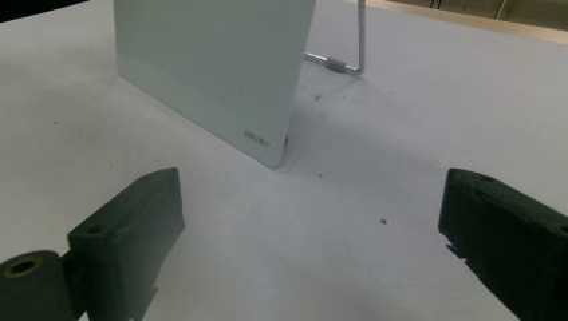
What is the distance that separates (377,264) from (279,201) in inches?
2.43

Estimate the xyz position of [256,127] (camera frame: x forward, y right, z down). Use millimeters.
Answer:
(187, -17, -21)

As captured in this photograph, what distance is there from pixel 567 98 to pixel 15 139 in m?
0.43

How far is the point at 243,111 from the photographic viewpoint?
19.0 centimetres

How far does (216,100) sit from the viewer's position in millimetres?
203

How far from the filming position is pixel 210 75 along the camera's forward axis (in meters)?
0.20

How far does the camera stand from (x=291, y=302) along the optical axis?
12.8 cm

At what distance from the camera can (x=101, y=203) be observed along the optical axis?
173mm

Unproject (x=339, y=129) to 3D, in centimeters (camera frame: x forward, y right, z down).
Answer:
(21.5, 4.1, -2.3)

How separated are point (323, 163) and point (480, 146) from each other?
109 millimetres

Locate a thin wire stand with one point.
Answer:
[362,51]

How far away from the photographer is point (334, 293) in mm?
130

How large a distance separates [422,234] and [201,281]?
11.3 cm

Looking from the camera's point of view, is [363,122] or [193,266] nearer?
[193,266]

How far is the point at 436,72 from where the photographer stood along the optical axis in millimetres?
270

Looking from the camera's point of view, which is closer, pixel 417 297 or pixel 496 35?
pixel 417 297

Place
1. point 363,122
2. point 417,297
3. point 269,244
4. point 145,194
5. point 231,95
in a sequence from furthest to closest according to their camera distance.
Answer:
1. point 363,122
2. point 231,95
3. point 269,244
4. point 417,297
5. point 145,194

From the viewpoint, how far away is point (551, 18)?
1046mm
